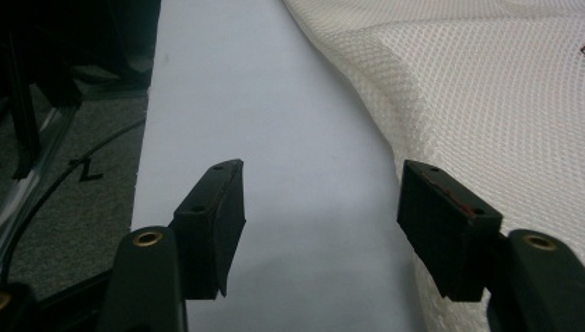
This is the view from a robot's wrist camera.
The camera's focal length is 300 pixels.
Farther one, the surface at (x=475, y=198) or the surface at (x=118, y=62)? Answer: It's the surface at (x=118, y=62).
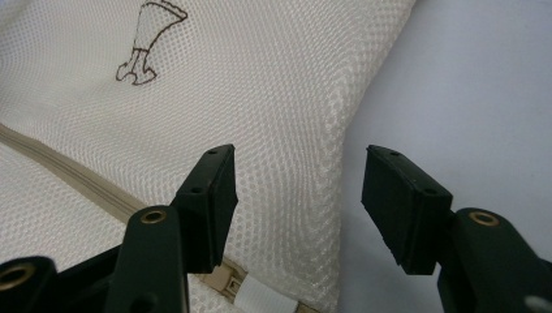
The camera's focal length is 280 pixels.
Farther one, the surface at (x=457, y=187) or the surface at (x=435, y=59)? Answer: It's the surface at (x=435, y=59).
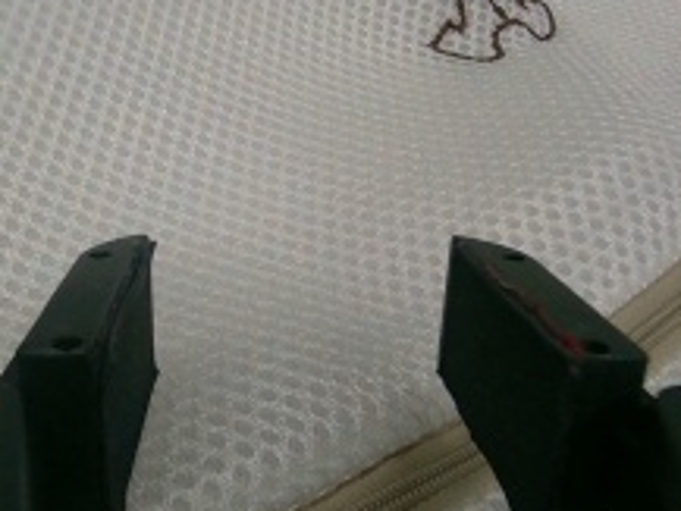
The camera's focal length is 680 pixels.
Farther one, the surface at (x=180, y=365) or the surface at (x=670, y=459)? Answer: It's the surface at (x=180, y=365).
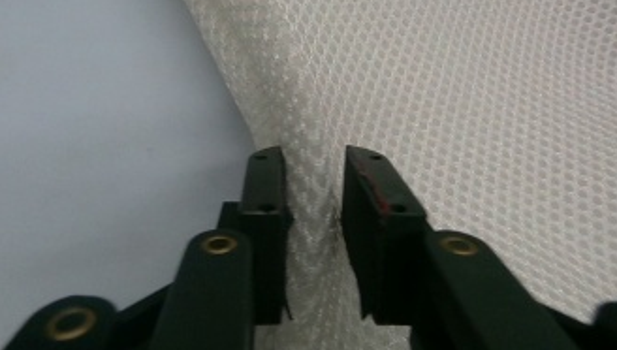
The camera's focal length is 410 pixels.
Farther one, the surface at (x=585, y=192) or the surface at (x=367, y=159)? Answer: It's the surface at (x=585, y=192).
